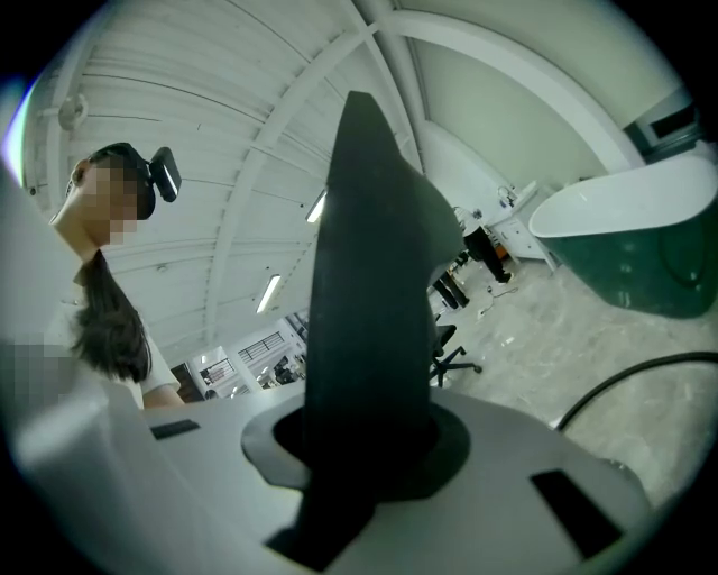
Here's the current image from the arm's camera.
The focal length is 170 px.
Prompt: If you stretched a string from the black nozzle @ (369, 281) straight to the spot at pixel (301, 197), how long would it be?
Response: Approx. 2.70 meters

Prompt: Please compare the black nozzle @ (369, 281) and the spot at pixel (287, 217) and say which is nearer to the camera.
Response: The black nozzle @ (369, 281)

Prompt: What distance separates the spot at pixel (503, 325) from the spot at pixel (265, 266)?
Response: Approx. 3.59 meters

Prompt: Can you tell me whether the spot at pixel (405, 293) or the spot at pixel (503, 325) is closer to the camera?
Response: The spot at pixel (405, 293)

